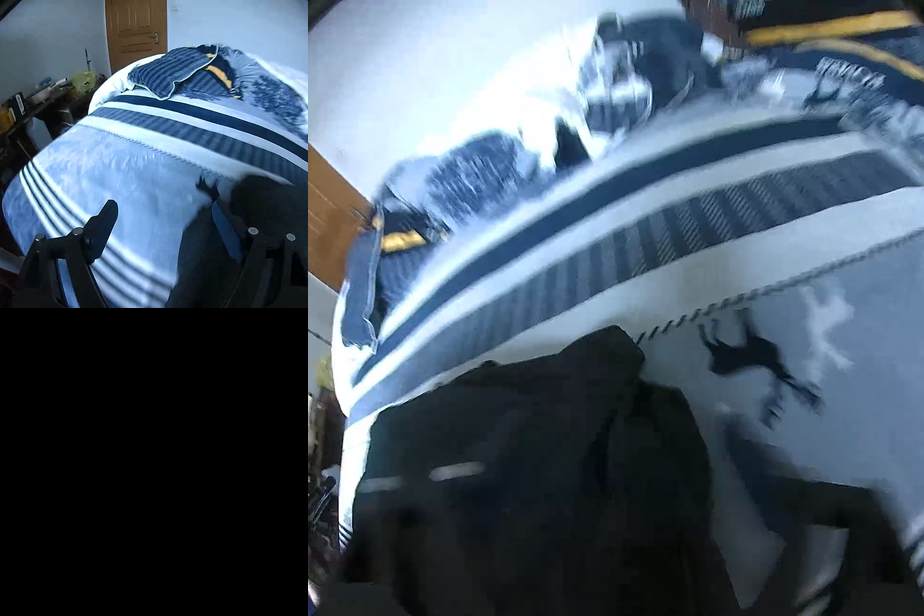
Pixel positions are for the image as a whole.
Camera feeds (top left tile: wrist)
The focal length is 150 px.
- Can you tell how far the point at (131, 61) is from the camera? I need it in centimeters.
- The depth is 188.4 cm.
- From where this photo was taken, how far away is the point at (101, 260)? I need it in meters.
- Approximately 0.180 m.
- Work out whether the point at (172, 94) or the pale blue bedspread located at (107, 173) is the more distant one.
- It's the point at (172, 94).
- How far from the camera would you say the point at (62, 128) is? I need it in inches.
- The point at (62, 128) sits about 52.6 in away.
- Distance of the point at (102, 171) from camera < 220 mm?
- No
